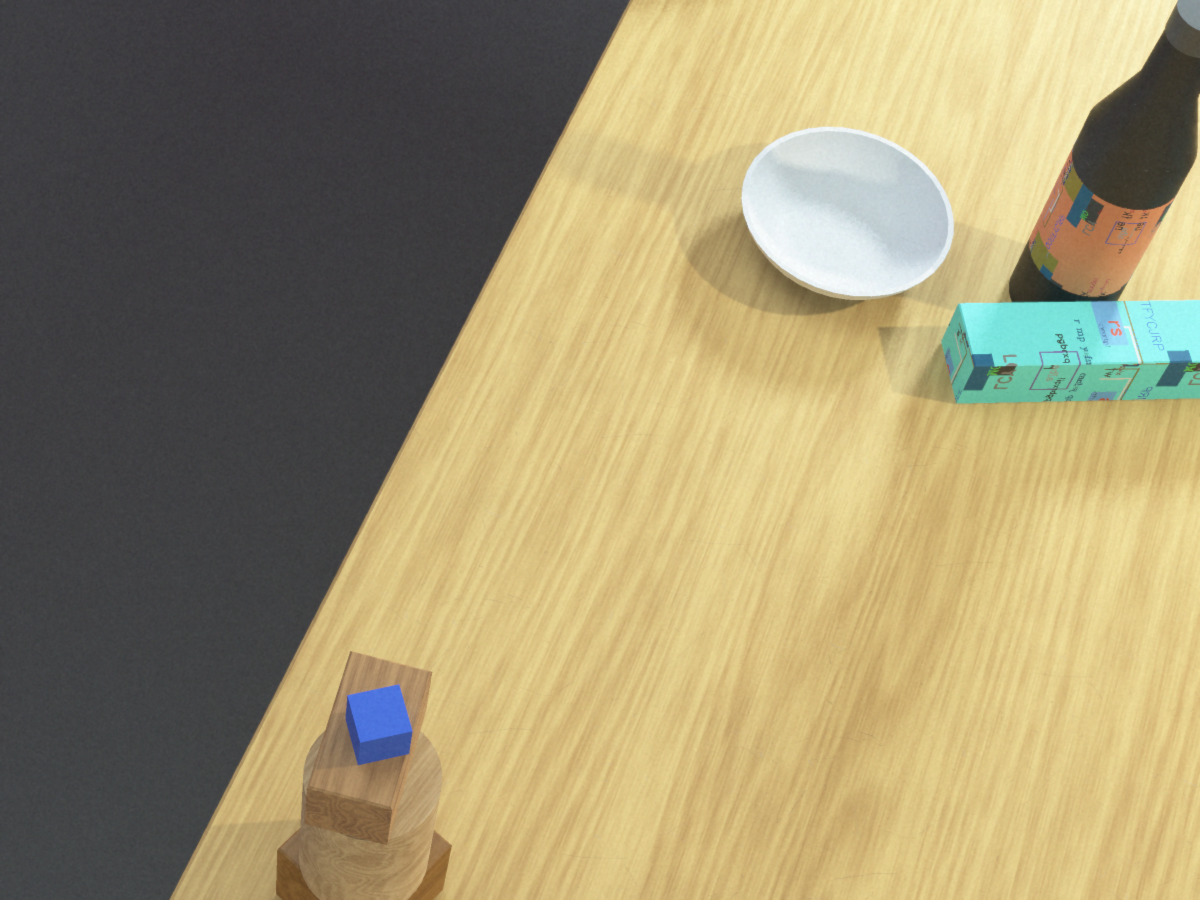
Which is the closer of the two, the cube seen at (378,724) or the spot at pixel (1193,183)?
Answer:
The cube seen at (378,724)
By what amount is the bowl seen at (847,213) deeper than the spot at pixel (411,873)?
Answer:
338 millimetres
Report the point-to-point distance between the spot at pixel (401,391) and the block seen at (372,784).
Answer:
1452 millimetres
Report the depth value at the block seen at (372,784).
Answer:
848 millimetres
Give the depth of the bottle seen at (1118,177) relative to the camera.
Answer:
1127 millimetres
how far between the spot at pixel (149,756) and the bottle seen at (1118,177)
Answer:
1205 millimetres
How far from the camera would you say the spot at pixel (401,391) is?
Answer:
2282 millimetres
